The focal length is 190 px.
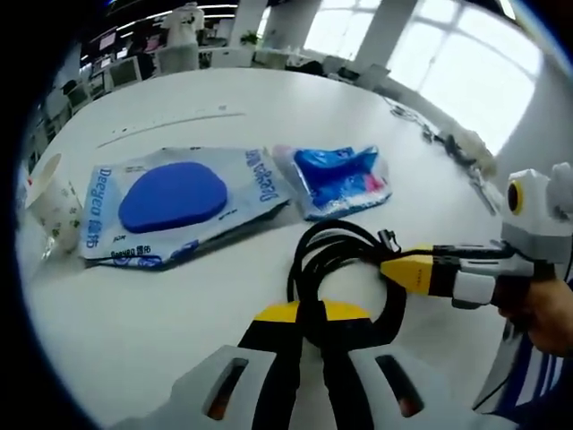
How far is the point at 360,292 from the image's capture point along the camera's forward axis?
0.487 ft

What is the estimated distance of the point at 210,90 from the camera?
0.346 m

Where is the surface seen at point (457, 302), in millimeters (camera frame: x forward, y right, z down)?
(94, 109, 58)

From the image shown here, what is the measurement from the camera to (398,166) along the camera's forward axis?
0.325 meters

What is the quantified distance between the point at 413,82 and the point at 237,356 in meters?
2.586

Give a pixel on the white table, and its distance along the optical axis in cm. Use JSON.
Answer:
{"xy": [224, 99], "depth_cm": 31.8}

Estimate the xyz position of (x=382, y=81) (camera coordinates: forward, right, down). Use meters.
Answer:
(1.308, 0.715, -1.303)

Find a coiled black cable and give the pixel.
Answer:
[337, 234]

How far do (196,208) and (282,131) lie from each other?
0.198m

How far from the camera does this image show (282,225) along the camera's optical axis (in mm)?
168

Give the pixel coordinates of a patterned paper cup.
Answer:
(50, 202)

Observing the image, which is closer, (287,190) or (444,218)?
(287,190)

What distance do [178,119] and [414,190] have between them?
0.428 meters

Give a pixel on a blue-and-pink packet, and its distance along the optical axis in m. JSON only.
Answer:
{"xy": [340, 179], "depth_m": 0.213}

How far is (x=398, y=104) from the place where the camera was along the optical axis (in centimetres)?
107.3

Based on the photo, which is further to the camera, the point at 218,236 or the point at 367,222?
the point at 367,222

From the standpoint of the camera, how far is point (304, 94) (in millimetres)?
457

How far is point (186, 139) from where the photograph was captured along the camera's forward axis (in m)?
0.209

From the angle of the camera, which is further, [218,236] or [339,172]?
[339,172]

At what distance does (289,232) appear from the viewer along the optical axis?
166mm

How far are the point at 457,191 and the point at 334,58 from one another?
102.31 inches
